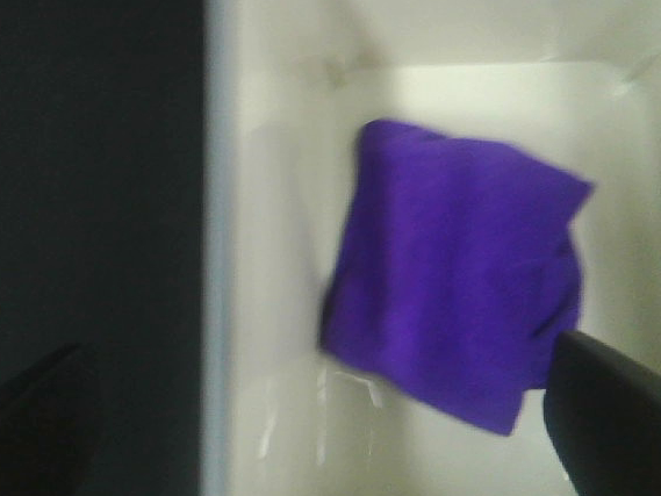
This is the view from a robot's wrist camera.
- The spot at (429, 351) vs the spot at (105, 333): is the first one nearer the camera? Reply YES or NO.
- YES
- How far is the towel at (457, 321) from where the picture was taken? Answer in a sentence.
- I'd say 35.0 centimeters.
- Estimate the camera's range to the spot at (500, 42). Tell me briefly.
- About 38.1 centimeters from the camera.
